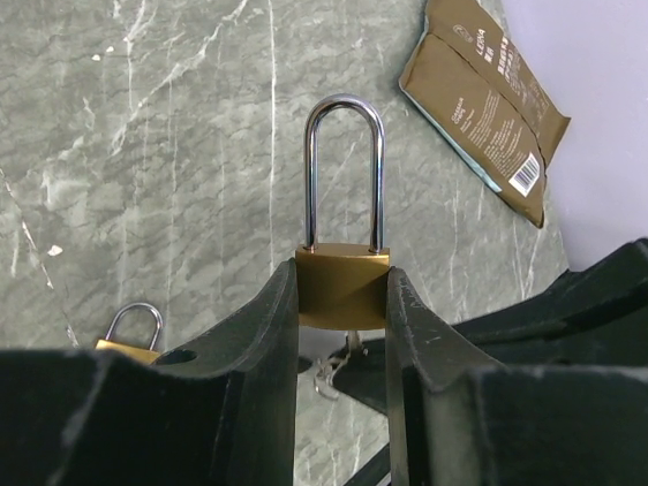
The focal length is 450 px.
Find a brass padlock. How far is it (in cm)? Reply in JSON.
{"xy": [341, 276], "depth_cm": 13.8}
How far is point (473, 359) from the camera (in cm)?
7.7
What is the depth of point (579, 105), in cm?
63.6
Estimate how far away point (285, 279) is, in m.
0.125
